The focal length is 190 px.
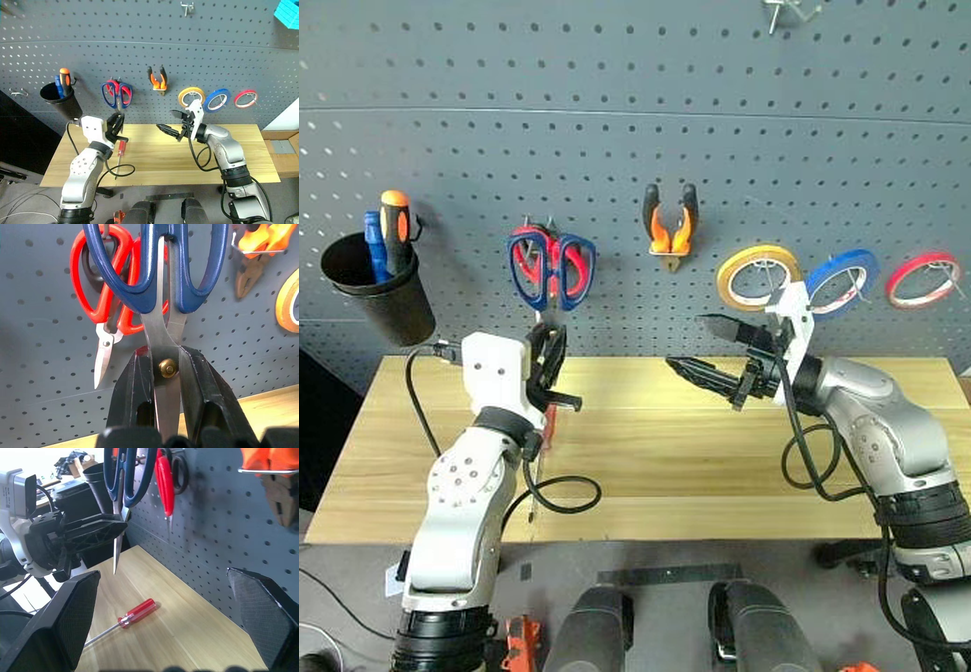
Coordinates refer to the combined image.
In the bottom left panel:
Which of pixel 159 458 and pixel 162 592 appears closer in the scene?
pixel 159 458

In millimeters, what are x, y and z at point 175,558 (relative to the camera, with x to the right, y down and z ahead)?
(66, -4, 419)

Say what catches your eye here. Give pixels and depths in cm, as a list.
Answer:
- red-and-black screwdriver (133, 615): 37.6 cm

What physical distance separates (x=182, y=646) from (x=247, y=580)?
26.4 centimetres

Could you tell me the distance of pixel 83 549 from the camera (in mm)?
236

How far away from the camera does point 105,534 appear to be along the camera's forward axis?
232 millimetres

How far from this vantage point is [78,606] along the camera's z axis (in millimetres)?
76

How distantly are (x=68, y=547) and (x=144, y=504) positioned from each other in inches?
10.18

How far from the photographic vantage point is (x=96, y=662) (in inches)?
13.11

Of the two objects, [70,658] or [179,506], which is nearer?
[70,658]

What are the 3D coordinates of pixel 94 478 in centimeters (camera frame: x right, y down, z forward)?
(-9.5, -15.2, 34.0)

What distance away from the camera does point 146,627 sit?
36.3 cm

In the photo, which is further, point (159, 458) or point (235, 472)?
point (159, 458)

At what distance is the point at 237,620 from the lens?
30.8cm

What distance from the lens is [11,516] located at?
196 mm

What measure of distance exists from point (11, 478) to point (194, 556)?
28.1cm

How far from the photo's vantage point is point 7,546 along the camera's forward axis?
0.724 ft

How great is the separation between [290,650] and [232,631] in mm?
279
